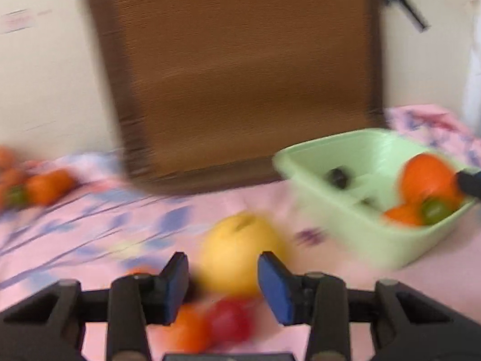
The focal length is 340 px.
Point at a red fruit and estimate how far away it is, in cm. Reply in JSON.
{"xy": [230, 319], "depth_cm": 18.7}
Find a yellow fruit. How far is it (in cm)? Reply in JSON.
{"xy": [243, 255], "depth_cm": 20.8}
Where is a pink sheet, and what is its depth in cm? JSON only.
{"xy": [40, 233], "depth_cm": 30.3}
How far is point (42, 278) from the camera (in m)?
0.24
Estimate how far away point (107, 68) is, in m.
0.37
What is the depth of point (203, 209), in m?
0.34
